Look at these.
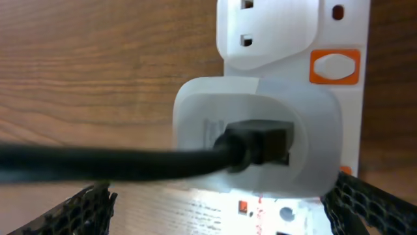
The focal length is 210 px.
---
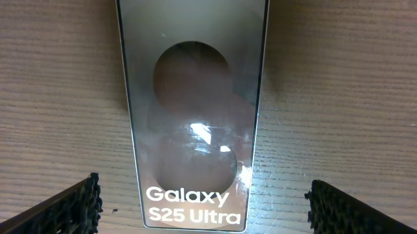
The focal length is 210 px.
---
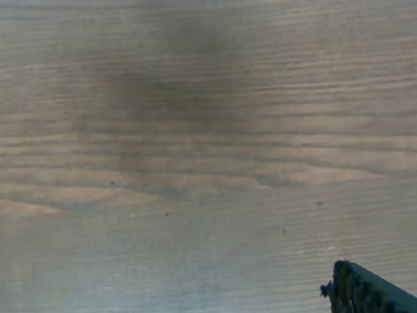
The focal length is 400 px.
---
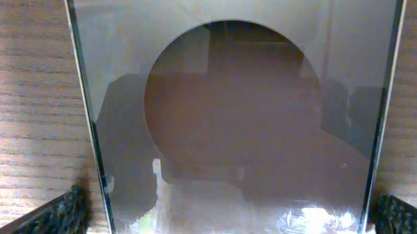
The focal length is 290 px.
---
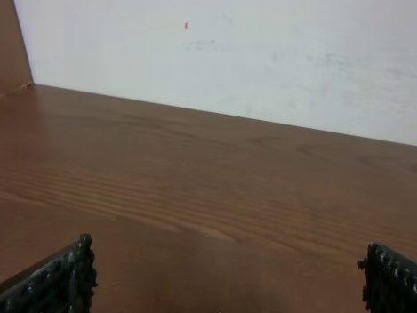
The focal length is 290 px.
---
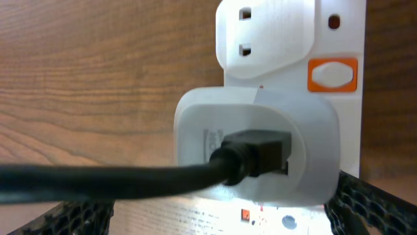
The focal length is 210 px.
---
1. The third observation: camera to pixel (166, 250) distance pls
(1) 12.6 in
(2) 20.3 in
1
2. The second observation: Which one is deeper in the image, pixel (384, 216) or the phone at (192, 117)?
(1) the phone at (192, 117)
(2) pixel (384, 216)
1
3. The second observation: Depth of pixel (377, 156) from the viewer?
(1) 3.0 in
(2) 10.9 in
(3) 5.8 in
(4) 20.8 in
3
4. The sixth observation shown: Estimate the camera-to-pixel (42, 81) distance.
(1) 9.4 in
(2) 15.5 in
1
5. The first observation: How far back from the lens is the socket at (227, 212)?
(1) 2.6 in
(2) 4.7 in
2
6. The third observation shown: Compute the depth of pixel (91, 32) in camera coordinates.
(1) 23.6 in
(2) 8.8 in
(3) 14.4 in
3
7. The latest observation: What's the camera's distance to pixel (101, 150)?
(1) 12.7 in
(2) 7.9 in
2
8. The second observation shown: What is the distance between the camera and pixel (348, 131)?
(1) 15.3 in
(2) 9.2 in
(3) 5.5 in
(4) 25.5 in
3
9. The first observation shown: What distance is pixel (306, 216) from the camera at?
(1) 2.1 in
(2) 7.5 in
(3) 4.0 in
3
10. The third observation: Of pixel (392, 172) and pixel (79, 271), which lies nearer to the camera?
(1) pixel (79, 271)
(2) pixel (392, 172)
1
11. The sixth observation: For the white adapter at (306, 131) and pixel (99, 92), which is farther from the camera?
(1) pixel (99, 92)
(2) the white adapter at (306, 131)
1
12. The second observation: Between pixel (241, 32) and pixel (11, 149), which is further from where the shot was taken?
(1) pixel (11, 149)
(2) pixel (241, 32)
1
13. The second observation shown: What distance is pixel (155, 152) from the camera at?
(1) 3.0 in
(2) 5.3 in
2
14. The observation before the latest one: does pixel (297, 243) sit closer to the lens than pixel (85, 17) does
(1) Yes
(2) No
1
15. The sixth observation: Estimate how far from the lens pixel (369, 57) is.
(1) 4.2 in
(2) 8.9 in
1
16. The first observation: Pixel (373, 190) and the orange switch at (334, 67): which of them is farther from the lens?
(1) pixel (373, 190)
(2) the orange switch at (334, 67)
2
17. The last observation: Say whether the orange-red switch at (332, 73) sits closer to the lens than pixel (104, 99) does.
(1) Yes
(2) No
1
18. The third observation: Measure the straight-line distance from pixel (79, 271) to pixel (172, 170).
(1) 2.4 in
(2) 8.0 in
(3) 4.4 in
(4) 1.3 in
3
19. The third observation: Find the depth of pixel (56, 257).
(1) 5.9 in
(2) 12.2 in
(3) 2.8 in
2
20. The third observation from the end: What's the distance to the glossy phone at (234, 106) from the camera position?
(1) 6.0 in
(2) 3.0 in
2
